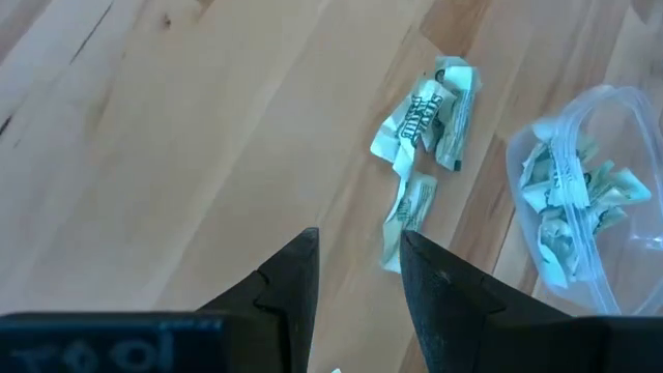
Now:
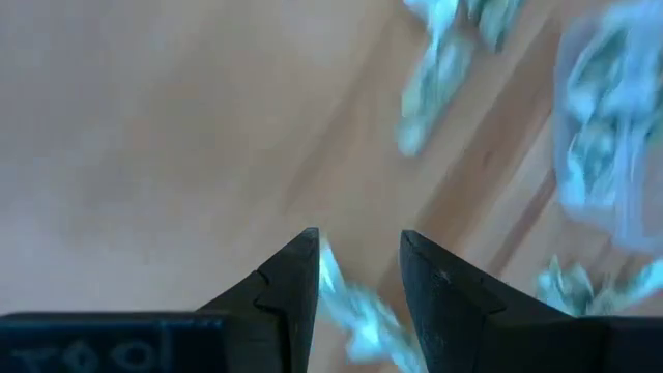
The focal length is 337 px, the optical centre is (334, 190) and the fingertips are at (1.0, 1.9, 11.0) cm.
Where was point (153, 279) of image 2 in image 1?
out of view
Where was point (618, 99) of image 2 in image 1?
[562, 196]
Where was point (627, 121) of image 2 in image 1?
[572, 210]
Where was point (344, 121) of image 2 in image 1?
[338, 254]
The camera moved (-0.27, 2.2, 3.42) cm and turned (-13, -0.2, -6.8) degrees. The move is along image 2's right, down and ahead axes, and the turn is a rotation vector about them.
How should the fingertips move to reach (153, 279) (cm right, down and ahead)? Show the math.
Match in image 1: out of view, so can't triangulate
Depth by eye ≈ 13.0 cm
Right of the camera = (x − centre x) × depth / focal length = (153 − 334) × 13.0 / 337 = -7.0 cm
Down from the camera = (y − centre y) × depth / focal length = (279 − 190) × 13.0 / 337 = 3.4 cm
From the fingertips = (right, down, depth) − fingertips = (-7.0, 3.4, 13.0) − (1.0, 1.9, 11.0) = (-8.0, 1.5, 2.0) cm
Is that point where the fingertips would close? no
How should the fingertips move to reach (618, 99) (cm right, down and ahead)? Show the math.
Match in image 1: (562, 196)
Lens distortion: small
Corrected for the turn = (562, 196) rotated by (13, 0.2, 6.8) degrees = (569, 146)
Parallax in x = 569 − 618 = -49 px
Pixels from centre = 569 − 334 = 235 px
Depth = (focal length × move right − pixels from centre × move ahead) / parallax = (337 × (-0.27) − 235 × 3.42) / (-49) = (-90.99 − 803.7) / (-49) = -894.69 / (-49) = 18.3 cm
Right of the camera ≈ 15.7 cm
Down from the camera ≈ -5.0 cm
From the fingertips = (right, down, depth) − fingertips = (15.7, -5.0, 18.3) − (1.0, 1.9, 11.0) = (14.7, -6.9, 7.3) cm
Is that point where the fingertips would close? no
